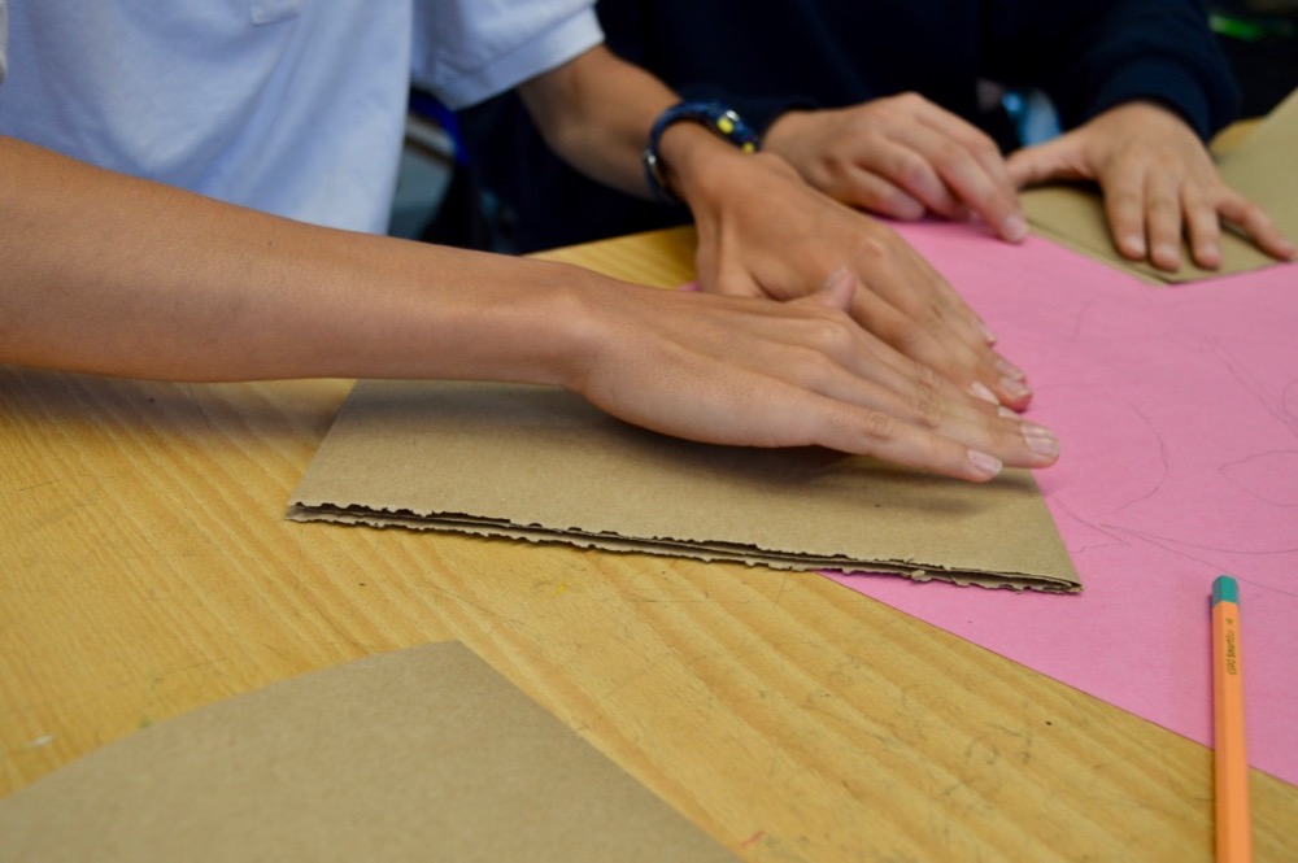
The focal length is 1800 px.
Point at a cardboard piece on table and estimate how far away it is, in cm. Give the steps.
Location: (665, 492)
Opposite edges: (321, 447), (1061, 544)
Apparent size = √((1061 − 321)² + (544 − 447)²) = 746 px
Real size ≈ 23.6 cm
Distance = focal length × real size ÷ apparent size = 1800 × 23.6 ÷ 746 = 56.9 cm
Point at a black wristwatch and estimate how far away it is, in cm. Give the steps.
Location: (705, 120)
Opposite edges: (645, 166), (737, 114)
Apparent size = √((737 − 645)² + (166 − 114)²) = 106 px
Real size ≈ 4.6 cm
Distance = focal length × real size ÷ apparent size = 1800 × 4.6 ÷ 106 = 78.1 cm
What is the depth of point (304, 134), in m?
0.751
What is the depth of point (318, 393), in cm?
61.8
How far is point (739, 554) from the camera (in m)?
0.549
